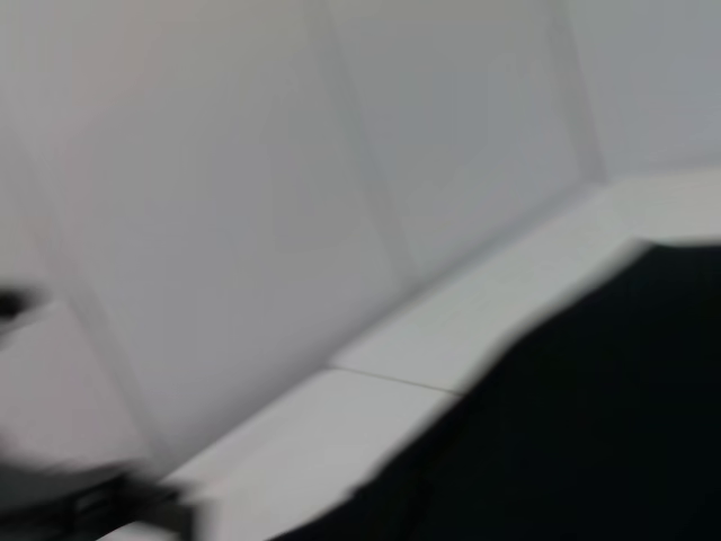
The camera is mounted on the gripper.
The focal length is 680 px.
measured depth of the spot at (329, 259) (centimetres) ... 89.7
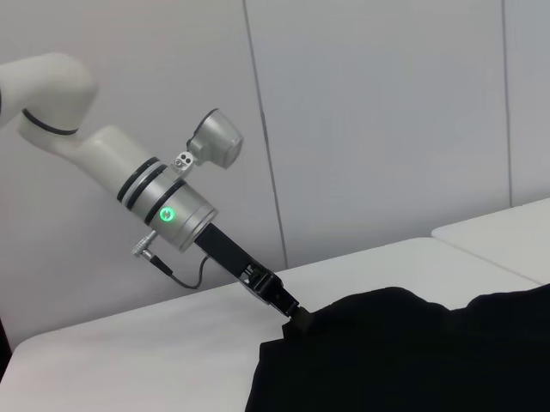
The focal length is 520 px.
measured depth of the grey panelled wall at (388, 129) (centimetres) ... 77.9
